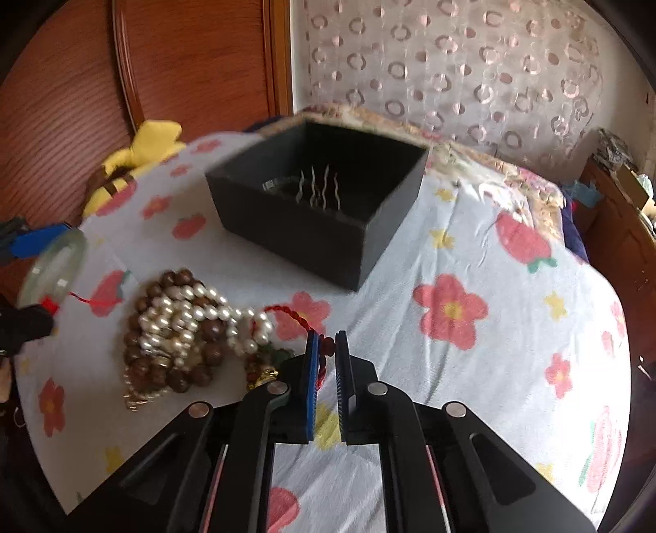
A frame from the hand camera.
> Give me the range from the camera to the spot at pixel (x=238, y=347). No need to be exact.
0.12 metres from the camera.
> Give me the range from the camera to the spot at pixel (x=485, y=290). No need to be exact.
0.16 metres from the camera.
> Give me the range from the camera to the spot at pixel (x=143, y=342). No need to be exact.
0.12 metres from the camera.
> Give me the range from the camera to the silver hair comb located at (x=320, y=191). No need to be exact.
0.21 metres from the camera.
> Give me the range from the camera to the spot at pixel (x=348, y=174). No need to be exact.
0.23 metres from the camera.
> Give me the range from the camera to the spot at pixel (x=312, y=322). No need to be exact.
0.15 metres from the camera.
